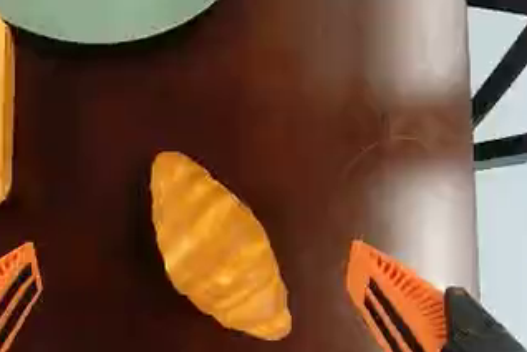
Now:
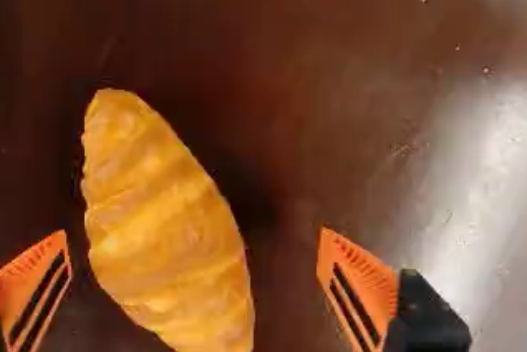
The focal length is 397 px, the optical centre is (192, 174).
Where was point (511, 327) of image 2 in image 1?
[455, 284]
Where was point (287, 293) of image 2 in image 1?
[298, 284]
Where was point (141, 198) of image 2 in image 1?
[198, 212]
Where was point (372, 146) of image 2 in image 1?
[327, 173]
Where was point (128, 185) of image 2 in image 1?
[187, 204]
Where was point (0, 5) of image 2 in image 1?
[82, 117]
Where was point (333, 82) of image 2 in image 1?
[294, 137]
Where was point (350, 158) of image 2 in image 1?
[316, 183]
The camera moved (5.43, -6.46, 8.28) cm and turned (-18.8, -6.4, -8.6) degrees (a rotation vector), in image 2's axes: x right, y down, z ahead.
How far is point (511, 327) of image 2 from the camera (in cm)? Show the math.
Same point in image 1: (455, 284)
Lens distortion: small
Without the rotation = (455, 284) rotated by (18.8, 6.4, 8.6) degrees = (497, 197)
Parallax in y = 197 - 327 = -130 px
Pixels from centre = 197 - 174 = 23 px
Depth = (focal length * move down - pixels from centre * move ahead) / parallax = (397 * (-6.46) - 23 * 8.28) / (-130) = (-2564.62 - 190.44) / (-130) = -2755.06 / (-130) = 21.2 cm
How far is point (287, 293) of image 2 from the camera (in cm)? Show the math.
Same point in image 1: (298, 284)
Lens distortion: small
Without the rotation = (298, 284) rotated by (18.8, 6.4, 8.6) degrees = (334, 171)
Parallax in y = 171 - 293 = -122 px
Pixels from centre = 171 - 174 = -3 px
Depth = (focal length * move down - pixels from centre * move ahead) / parallax = (397 * (-6.46) - (-3) * 8.28) / (-122) = (-2564.62 - (-24.84)) / (-122) = -2539.78 / (-122) = 20.8 cm
